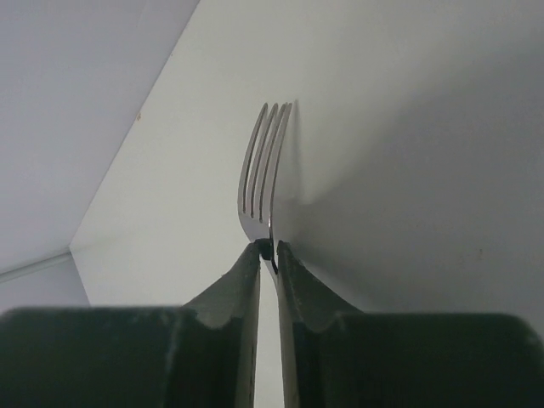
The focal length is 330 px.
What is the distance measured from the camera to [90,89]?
0.193 meters

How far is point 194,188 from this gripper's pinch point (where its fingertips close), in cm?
7.8

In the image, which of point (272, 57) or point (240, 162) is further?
point (240, 162)

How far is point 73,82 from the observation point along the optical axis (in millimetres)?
180

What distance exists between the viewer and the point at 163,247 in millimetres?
276

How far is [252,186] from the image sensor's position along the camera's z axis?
0.141 meters

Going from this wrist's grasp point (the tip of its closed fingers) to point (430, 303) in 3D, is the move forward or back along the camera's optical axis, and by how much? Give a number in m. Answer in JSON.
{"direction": "back", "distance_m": 0.046}

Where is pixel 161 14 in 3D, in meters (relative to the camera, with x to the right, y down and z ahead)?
(-0.052, -0.091, 0.153)

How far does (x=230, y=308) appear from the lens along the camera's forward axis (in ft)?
0.250

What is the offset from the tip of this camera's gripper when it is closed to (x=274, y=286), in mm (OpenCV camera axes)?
(2, 21, 14)

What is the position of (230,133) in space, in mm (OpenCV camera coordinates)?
(-20, -36, 160)

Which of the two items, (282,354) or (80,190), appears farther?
(80,190)

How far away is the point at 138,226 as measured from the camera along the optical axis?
31.5cm

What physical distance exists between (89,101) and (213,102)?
0.096 meters

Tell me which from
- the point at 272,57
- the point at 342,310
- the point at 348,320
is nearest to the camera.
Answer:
the point at 348,320

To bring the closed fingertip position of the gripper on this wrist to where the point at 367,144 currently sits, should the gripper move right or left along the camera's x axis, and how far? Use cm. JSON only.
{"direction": "right", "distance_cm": 3.2}

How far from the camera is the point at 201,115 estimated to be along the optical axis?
0.175 meters

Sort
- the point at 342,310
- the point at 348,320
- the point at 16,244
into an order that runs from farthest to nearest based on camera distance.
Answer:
1. the point at 16,244
2. the point at 342,310
3. the point at 348,320

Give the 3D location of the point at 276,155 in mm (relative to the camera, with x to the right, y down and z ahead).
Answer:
(1, -20, 129)

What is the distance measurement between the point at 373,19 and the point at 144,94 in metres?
0.171

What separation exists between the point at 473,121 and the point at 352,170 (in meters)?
0.040

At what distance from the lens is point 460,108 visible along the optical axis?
0.271ft

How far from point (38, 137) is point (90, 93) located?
64mm

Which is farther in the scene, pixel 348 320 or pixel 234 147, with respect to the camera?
pixel 234 147

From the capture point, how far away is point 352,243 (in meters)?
0.121

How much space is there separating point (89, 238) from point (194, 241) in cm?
40.0

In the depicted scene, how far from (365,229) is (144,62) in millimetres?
154
